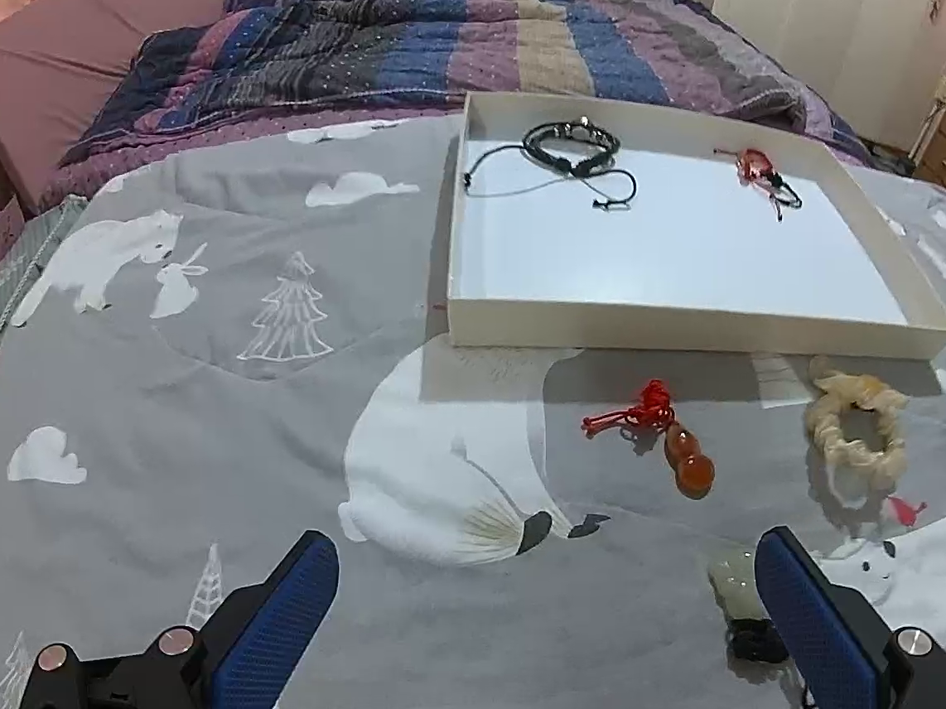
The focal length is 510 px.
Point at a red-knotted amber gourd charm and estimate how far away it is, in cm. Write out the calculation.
Location: (681, 457)
Edges: (675, 421), (703, 497)
Size in the image = sqrt((703 - 675)**2 + (497 - 421)**2) = 81 px
Actual size ~ 3.7 cm
Depth = focal length * actual size / size in the image = 510 * 3.7 / 81 = 23.3 cm
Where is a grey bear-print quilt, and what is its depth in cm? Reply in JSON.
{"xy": [213, 378], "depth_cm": 22.2}
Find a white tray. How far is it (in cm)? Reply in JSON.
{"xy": [702, 341], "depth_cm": 25.6}
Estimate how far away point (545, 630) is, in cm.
17.7
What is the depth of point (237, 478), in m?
0.195
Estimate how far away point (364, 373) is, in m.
0.234
